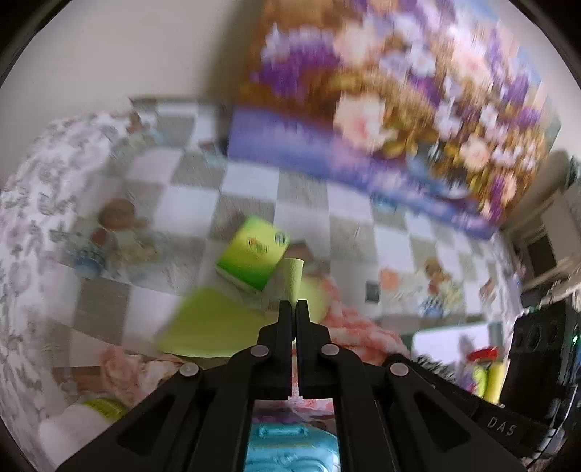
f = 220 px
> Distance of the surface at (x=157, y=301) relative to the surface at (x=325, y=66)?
Straight line: 29 cm.
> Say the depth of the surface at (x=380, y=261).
Maybe 26 cm.
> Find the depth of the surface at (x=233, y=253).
Around 19 cm.
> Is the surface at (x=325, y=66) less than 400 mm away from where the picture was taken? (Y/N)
Y
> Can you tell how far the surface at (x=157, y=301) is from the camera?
Estimated at 17 cm.
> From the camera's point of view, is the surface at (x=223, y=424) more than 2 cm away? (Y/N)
Y
